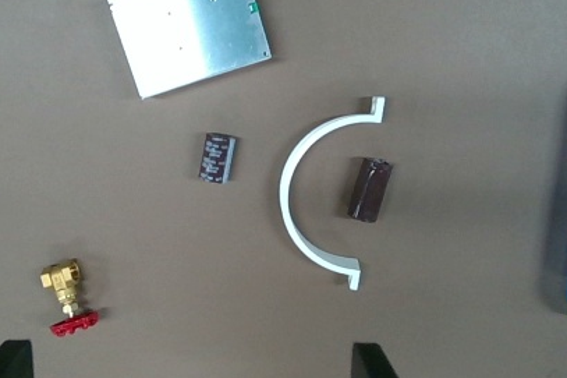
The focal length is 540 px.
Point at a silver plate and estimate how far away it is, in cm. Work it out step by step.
Position in the image: (188, 25)
Edges: (124, 48), (257, 5)
Size in pixels = sqrt((257 - 124)^2 + (48 - 5)^2) = 140 px
Actual size ≈ 12.9 cm
Distance from the camera = focal length * actual size / size in pixels = 540 * 12.9 / 140 = 49.8 cm
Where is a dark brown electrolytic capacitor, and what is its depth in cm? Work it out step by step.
Position in the image: (368, 193)
Edges: (360, 219), (378, 159)
Size in pixels = sqrt((378 - 360)^2 + (219 - 159)^2) = 63 px
Actual size ≈ 6.2 cm
Distance from the camera = focal length * actual size / size in pixels = 540 * 6.2 / 63 = 53.1 cm
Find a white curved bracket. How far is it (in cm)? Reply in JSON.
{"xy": [343, 265], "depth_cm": 55.6}
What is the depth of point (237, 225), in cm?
57.6
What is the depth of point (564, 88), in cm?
53.4
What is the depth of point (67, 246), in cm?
58.7
